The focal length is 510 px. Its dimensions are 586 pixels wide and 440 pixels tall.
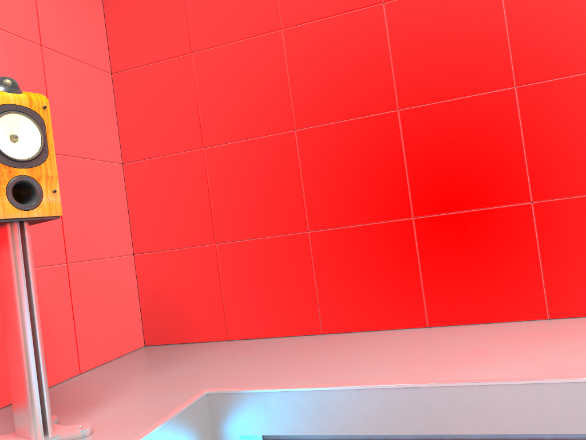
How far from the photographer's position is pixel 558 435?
1601mm

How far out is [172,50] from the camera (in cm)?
267

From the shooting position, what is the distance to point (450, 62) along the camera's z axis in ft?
7.39

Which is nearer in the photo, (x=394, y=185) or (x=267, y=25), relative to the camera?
(x=394, y=185)

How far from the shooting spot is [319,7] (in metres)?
2.43

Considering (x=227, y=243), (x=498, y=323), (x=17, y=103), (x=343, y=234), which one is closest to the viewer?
(x=17, y=103)

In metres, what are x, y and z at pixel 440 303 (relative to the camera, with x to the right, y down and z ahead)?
(0.66, 0.37, 2.28)

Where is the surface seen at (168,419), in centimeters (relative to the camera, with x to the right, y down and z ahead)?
(-37, 59, 152)

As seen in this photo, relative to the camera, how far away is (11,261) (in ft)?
4.71

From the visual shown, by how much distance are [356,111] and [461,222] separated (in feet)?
2.29

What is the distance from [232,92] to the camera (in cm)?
257

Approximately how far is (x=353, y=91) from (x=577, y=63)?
0.94 metres

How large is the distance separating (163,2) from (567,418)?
2575 mm

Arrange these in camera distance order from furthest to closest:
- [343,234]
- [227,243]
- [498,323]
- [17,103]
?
1. [227,243]
2. [343,234]
3. [498,323]
4. [17,103]

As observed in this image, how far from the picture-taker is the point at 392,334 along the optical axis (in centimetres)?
225

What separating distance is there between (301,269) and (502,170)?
3.34 ft

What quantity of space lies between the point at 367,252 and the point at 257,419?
3.19 feet

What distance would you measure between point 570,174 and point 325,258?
3.66ft

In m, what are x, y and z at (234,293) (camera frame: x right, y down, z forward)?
(-0.30, 0.37, 2.59)

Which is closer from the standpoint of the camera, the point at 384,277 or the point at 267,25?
the point at 384,277

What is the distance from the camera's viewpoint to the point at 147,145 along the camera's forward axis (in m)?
2.73

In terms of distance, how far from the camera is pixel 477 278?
2.23 metres

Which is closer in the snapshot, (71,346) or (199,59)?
(71,346)
